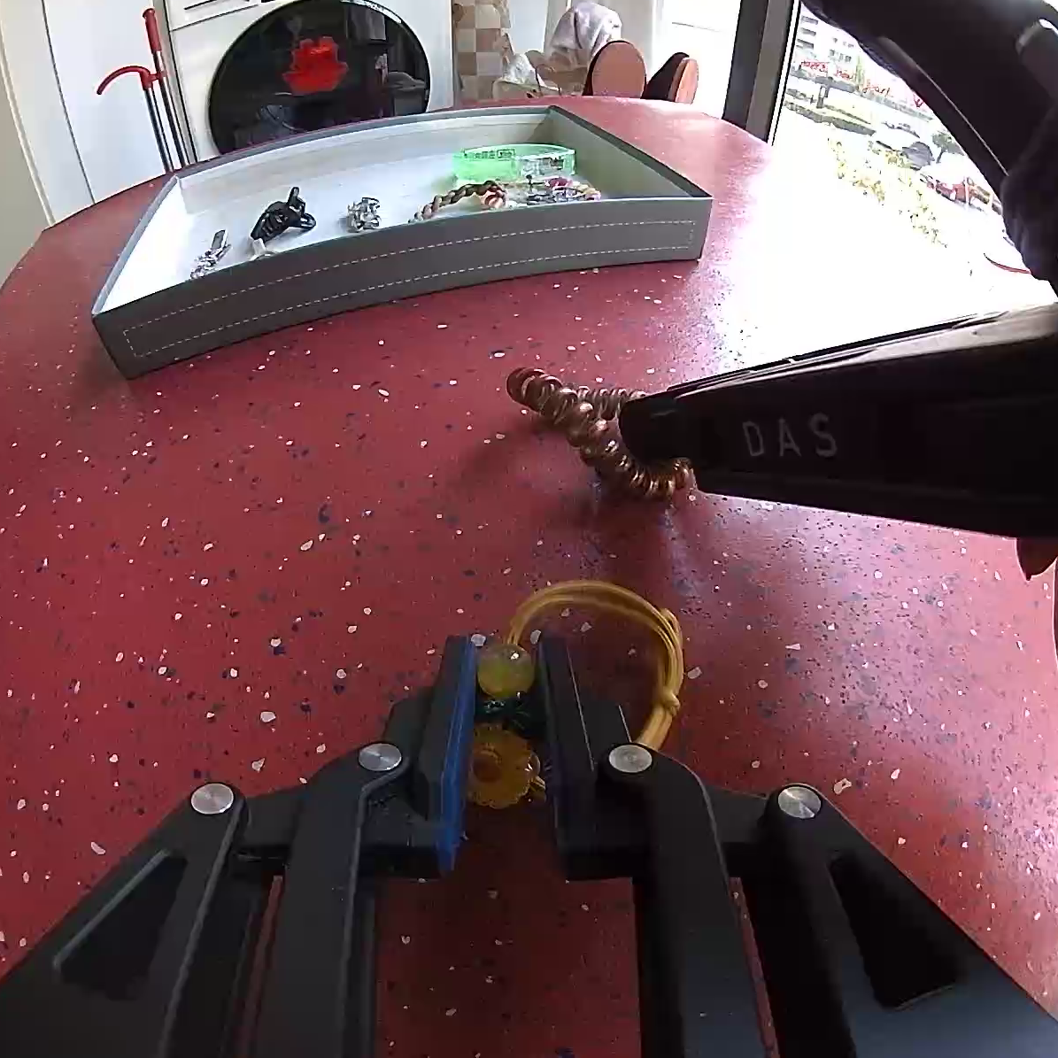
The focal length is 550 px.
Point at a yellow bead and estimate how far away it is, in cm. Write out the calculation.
Pixel: (504, 668)
Edge pixels: (477, 669), (533, 669)
Size in the image = 533 - 477 = 56 px
Actual size ≈ 1.1 cm
Depth = focal length * actual size / size in the image = 550 * 1.1 / 56 = 10.8 cm
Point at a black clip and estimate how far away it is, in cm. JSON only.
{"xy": [278, 216], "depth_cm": 24.4}
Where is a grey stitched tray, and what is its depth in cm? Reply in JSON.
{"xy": [155, 316], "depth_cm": 17.5}
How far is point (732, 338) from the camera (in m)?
0.209
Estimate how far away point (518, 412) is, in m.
0.179
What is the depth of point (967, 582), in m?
0.141
